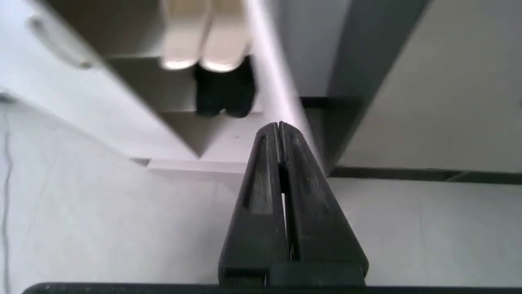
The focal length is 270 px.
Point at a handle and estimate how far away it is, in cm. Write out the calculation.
Pixel: (37, 27)
Opposite edges: (27, 20), (84, 69)
Apparent span = √((84 − 27)² + (69 − 20)²) = 75 px
True span ≈ 10.5 cm
Depth = focal length × true span ÷ apparent span = 270 × 10.5 ÷ 75 = 37.8 cm
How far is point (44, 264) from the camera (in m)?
1.083
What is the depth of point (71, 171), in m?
1.200
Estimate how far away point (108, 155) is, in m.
1.194
